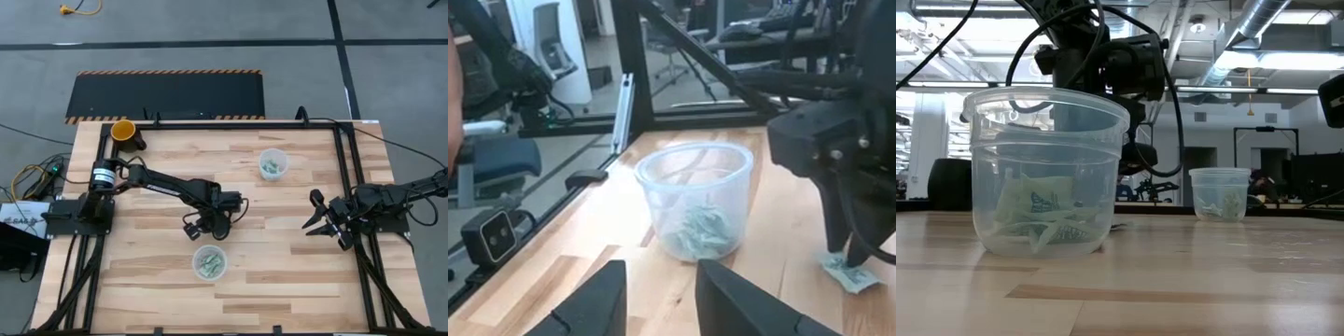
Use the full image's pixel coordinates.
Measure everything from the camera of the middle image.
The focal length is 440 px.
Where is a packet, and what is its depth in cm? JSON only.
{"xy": [848, 276], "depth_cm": 33.9}
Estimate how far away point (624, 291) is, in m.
0.09
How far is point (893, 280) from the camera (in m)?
0.33
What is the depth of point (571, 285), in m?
0.40
